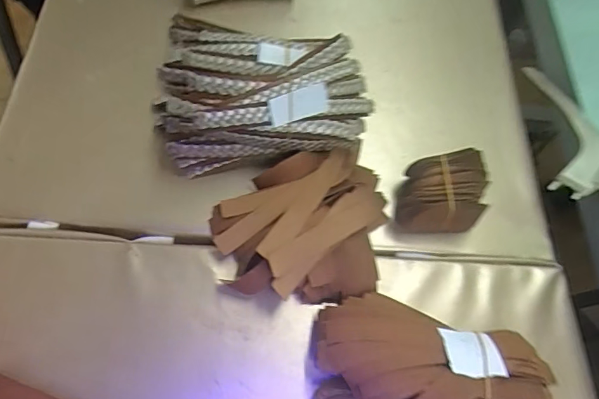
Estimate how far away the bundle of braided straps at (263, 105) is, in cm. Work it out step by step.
Opposite edges: (152, 105), (373, 105)
True size ≈ 20.9 cm
Size in pixels = 373 - 152 = 221 px
Focal length ≈ 450 px
Depth = focal length × true size / size in pixels = 450 × 20.9 / 221 = 42.6 cm
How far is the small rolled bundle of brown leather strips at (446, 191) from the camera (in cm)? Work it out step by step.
Opposite edges: (395, 190), (485, 190)
True size ≈ 8.0 cm
Size in pixels = 485 - 395 = 90 px
Depth = focal length × true size / size in pixels = 450 × 8.0 / 90 = 40.0 cm
